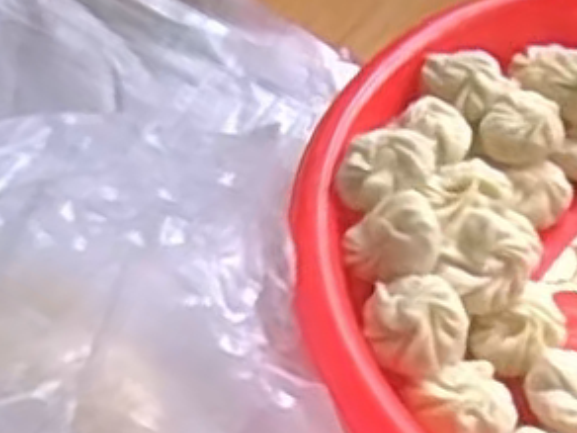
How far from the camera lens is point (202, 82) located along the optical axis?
50.6cm

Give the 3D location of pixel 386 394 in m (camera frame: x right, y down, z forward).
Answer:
(0.030, 0.054, 0.377)

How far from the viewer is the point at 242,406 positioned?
331 millimetres

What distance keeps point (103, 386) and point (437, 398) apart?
10.8 cm

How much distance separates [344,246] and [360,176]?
0.03 metres

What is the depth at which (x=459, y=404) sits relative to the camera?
37.8cm

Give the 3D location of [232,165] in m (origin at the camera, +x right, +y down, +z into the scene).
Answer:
(-0.017, -0.016, 0.382)

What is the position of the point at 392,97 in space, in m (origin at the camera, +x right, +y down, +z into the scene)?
(0.040, -0.046, 0.469)

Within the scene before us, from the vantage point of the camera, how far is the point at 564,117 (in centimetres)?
47.2

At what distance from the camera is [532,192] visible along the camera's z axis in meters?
0.45

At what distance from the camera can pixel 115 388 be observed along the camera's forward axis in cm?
32.9

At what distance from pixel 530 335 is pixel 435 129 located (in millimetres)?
85

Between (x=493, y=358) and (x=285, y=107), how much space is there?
0.15 m

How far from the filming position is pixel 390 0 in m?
0.56

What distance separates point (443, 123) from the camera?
45.0cm

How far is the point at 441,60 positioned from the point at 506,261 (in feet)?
0.34

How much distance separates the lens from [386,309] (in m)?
0.39
